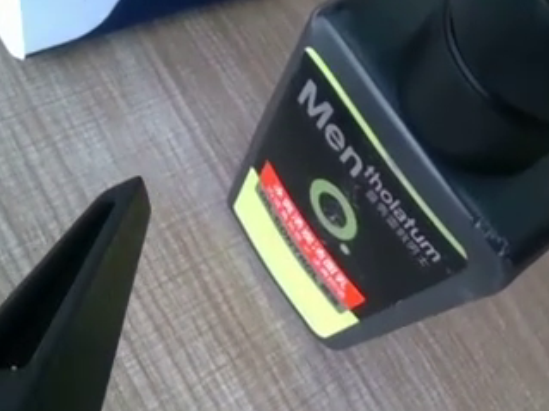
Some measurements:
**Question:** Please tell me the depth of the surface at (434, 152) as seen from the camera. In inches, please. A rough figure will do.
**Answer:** Approximately 4 inches.

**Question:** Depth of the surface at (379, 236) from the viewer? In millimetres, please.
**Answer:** It's 125 millimetres away.

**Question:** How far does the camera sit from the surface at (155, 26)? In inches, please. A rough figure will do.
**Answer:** Roughly 8 inches from the viewpoint.

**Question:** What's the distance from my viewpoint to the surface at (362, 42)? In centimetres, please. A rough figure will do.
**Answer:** Depth: 10 centimetres.

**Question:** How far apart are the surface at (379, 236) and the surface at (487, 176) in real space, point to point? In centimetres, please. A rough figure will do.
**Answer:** About 3 centimetres.

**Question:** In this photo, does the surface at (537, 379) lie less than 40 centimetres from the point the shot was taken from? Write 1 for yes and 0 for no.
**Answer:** 1

